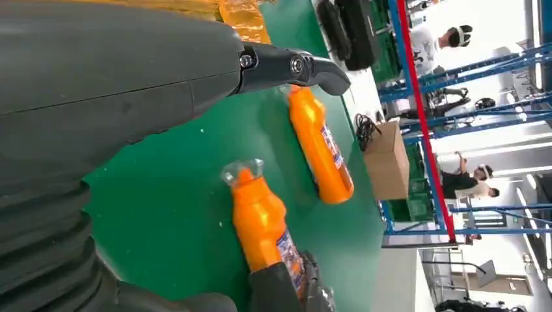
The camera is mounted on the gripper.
[request] Who's farther from the camera here, the spot at (x=245, y=99) or the held bottle at (x=260, y=221)?
[reply] The spot at (x=245, y=99)
[request] The spot at (x=258, y=214) and the spot at (x=234, y=102): which is further from the camera?
[reply] The spot at (x=234, y=102)
[request] Give the depth of the spot at (x=96, y=216) relative to the camera. No need to be exact.
[reply] 26 cm
